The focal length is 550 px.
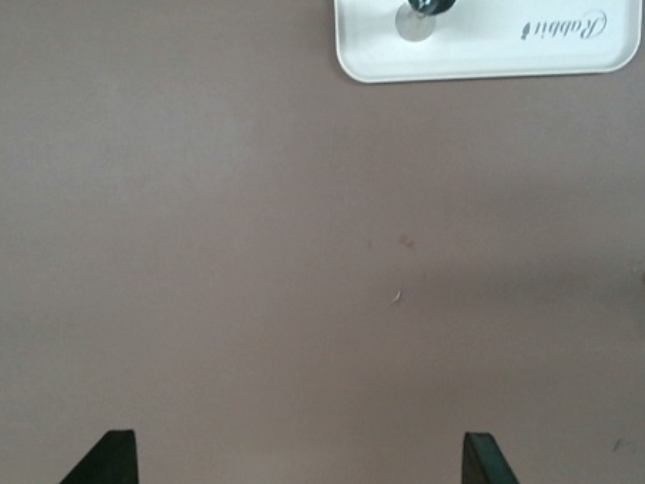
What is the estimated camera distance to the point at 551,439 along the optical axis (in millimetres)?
629

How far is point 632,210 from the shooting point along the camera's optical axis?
58.9 centimetres

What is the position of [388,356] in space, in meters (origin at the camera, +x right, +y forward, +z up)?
(0.075, 0.620, -0.129)

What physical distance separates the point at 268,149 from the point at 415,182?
16.0 cm

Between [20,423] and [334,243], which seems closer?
[334,243]

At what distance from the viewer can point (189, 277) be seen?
612 millimetres

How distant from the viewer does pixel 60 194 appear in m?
0.602

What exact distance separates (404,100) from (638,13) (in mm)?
251

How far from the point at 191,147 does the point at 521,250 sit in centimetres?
37.2

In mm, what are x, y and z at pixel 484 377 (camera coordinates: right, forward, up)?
(184, 621, -154)

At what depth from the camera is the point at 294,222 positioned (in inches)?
23.63

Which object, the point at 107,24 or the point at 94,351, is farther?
the point at 94,351

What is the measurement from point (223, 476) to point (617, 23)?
656 mm

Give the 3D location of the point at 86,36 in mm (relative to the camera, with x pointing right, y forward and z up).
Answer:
(-243, 577, 211)

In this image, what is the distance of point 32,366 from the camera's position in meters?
0.632

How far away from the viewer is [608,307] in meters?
0.605

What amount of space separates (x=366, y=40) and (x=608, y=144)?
279mm

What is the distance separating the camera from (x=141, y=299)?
2.023 ft

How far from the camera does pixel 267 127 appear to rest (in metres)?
0.586

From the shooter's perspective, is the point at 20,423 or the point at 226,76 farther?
the point at 20,423

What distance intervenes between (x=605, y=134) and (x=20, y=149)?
0.622m
